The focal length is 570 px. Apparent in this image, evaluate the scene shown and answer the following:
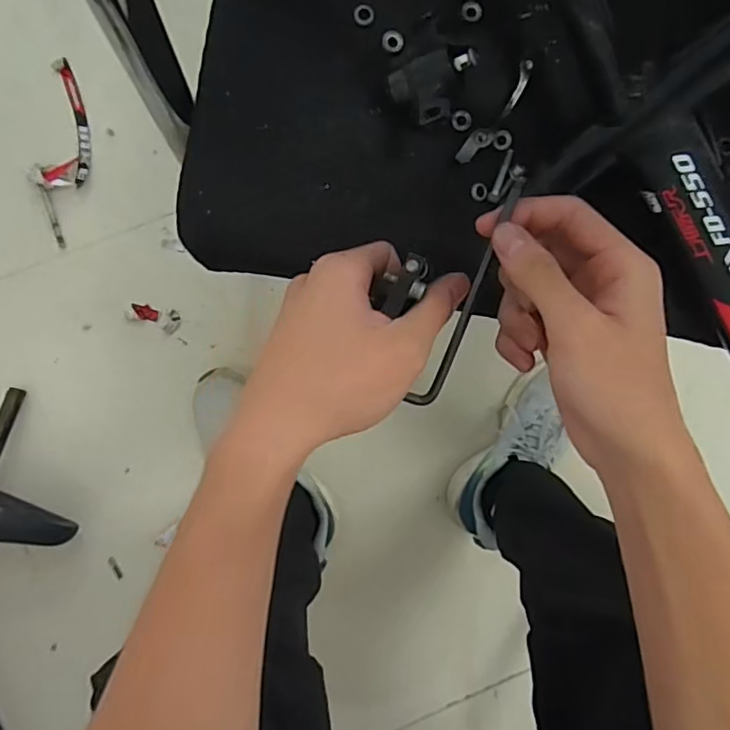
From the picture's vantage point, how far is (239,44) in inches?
12.73

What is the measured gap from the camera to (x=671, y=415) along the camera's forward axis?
0.24 metres

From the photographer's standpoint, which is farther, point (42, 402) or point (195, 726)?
point (42, 402)

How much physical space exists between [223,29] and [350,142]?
0.10 meters

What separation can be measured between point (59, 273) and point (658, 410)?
767mm

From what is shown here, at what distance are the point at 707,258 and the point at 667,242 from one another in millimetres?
25

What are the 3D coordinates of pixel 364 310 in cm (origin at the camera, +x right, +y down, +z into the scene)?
(0.0, -2.7, 26.8)

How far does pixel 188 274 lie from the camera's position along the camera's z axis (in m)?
0.77

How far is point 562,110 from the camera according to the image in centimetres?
32.6

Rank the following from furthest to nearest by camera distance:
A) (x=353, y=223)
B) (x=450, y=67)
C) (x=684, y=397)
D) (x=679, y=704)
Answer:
(x=684, y=397) > (x=353, y=223) > (x=450, y=67) > (x=679, y=704)

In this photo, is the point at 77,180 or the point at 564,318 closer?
the point at 564,318

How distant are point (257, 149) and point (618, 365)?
227 mm

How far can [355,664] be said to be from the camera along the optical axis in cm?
98.0

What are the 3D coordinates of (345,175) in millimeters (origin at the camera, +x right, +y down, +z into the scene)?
(-11, -112, 326)

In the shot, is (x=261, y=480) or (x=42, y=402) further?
(x=42, y=402)

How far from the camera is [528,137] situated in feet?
1.09

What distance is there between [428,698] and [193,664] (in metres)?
1.06

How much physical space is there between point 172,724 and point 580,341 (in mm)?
223

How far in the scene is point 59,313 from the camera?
0.78 metres

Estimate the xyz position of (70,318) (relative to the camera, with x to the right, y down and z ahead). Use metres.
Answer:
(-0.393, -0.065, 0.775)

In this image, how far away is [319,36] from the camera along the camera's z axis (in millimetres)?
321

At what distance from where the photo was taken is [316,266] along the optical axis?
0.894 feet

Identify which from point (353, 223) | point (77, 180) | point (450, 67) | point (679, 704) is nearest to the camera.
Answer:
point (679, 704)
